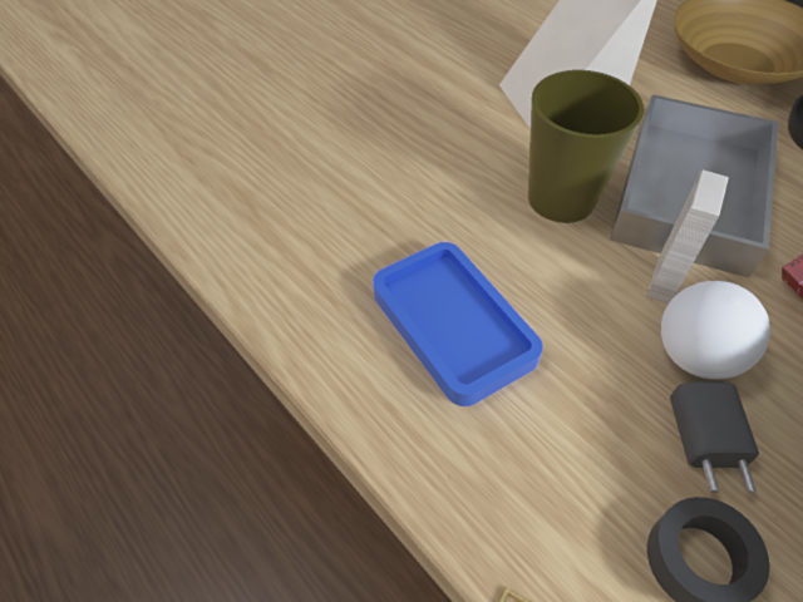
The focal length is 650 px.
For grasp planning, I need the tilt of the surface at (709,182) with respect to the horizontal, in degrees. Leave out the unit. 0
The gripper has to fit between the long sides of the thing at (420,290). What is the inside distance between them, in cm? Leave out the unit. 5.2
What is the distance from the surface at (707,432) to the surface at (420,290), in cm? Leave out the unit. 18.4
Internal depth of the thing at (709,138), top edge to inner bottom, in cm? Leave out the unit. 2.5
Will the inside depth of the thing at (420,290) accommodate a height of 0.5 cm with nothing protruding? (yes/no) yes
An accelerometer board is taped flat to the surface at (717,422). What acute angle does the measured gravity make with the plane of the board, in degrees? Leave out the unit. 90
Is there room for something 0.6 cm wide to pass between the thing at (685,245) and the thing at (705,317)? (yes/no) yes
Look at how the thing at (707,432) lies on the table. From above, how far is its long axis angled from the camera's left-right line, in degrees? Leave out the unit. 90
